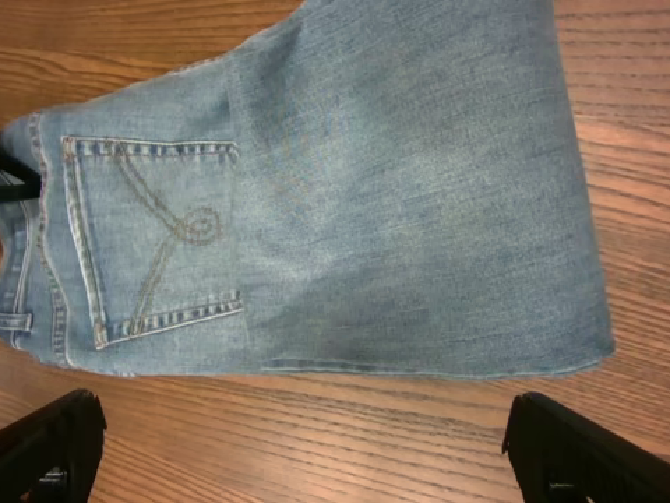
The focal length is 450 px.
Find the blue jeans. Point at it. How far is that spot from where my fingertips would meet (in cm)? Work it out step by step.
Where the fingertips would meet: at (303, 416), depth ≈ 9.5 cm
Blue jeans: at (310, 211), depth ≈ 28.0 cm
Ahead = object depth - fingertip depth = 28.0 - 9.5 = 18.5 cm
Right of the fingertips ≈ 0.4 cm
Down from the fingertips ≈ -5.8 cm
Distance = √(ahead² + right² + down²) = √(18.5² + 0.4² + (-5.8)²) = 19.4 cm
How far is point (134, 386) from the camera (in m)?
0.34
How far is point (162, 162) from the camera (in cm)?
31.1
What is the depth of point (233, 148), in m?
0.29
